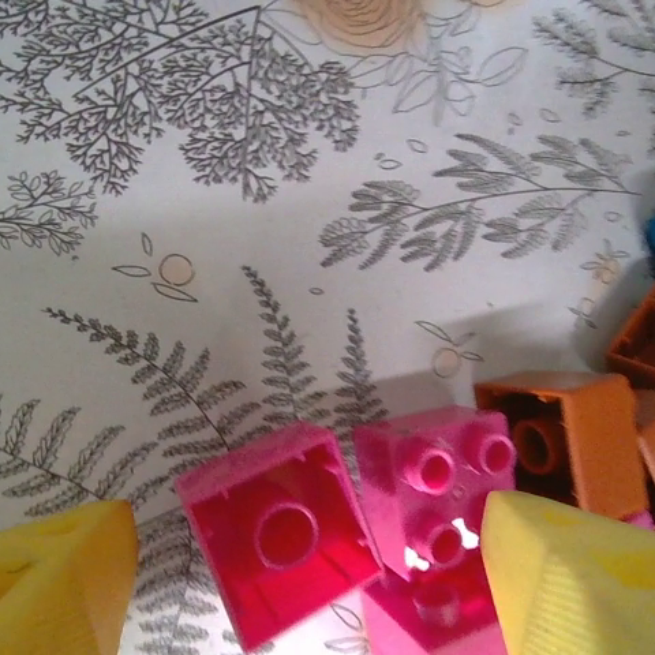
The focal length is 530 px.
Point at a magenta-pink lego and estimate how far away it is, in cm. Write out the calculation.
Pixel: (272, 508)
Edges: (210, 563), (357, 502)
Span in the image = sqrt((357 - 210)^2 + (563 - 502)^2) = 159 px
Real span ≈ 3.0 cm
Depth = focal length * real span / span in the image = 530 * 3.0 / 159 = 10.0 cm
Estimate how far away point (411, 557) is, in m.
0.11
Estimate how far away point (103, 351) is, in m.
0.11
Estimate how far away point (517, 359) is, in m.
0.15
